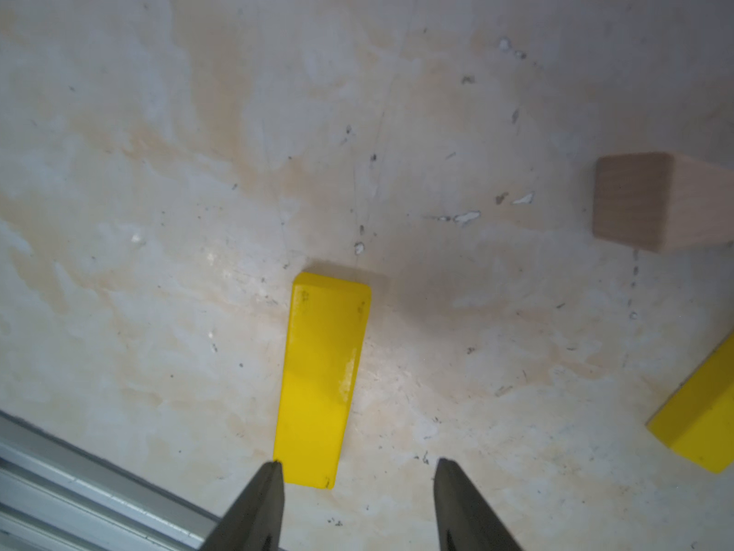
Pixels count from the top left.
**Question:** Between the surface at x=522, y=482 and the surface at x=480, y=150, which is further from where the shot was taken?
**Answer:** the surface at x=522, y=482

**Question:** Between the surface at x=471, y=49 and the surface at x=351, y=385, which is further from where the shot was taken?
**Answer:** the surface at x=351, y=385

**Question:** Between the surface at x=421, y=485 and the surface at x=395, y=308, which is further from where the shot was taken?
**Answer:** the surface at x=421, y=485

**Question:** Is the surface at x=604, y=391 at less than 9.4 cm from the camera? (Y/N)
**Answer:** N

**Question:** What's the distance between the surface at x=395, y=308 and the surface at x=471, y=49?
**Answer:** about 8.9 cm

